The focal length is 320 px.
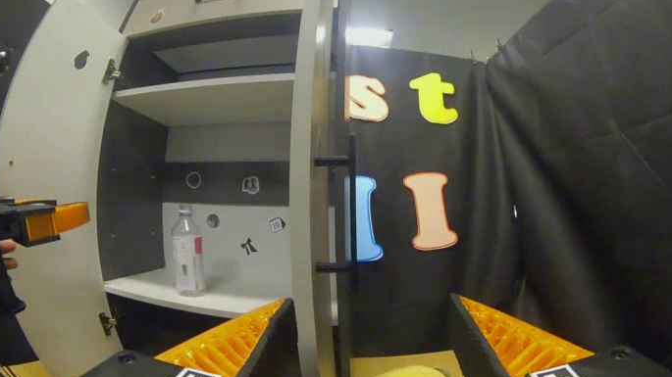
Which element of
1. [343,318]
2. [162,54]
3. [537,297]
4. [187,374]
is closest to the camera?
[187,374]

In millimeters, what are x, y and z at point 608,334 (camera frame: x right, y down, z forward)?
(682, 457, 490)

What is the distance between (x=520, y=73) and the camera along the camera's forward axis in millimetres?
914

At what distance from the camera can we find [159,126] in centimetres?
69.7

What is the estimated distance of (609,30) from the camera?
0.475 meters

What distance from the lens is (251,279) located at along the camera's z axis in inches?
28.17

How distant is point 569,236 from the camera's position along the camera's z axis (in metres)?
0.715

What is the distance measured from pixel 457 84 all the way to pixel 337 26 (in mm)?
850

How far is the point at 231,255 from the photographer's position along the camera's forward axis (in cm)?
72.3

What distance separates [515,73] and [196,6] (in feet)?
3.475

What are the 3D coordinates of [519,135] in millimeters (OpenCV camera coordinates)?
(643, -206, 953)

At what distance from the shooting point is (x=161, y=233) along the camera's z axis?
28.50 inches

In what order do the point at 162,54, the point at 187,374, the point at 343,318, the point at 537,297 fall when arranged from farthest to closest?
the point at 537,297 → the point at 162,54 → the point at 343,318 → the point at 187,374

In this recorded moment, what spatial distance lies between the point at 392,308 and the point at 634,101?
3.242 feet

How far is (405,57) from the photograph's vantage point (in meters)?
1.154

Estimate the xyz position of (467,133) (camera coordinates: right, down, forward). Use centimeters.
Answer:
(48.7, -23.0, 107.6)

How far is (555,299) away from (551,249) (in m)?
0.181

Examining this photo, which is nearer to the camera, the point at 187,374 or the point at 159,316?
the point at 187,374

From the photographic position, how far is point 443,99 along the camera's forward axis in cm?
110.7

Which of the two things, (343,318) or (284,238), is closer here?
(343,318)

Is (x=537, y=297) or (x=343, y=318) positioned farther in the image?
(x=537, y=297)

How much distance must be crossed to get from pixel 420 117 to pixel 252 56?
25.82 inches

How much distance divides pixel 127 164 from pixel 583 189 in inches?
44.69
